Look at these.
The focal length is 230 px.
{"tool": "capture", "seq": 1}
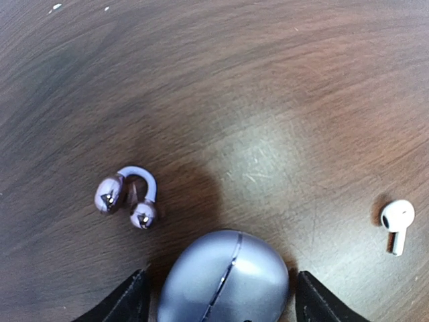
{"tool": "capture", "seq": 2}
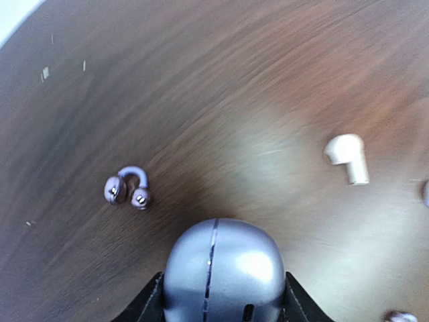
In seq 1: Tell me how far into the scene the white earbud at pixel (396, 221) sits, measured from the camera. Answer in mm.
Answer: About 87 millimeters
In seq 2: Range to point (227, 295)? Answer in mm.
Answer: About 68 millimeters
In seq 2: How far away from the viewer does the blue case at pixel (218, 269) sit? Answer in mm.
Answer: About 71 millimeters
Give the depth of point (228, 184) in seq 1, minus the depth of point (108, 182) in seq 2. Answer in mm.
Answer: -23 millimeters
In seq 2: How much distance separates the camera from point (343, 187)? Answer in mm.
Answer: About 124 millimeters
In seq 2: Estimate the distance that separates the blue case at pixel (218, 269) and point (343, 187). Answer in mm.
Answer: About 96 millimeters
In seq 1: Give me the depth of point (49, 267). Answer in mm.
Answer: About 96 millimeters
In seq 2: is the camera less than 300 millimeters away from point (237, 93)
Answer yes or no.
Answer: Yes
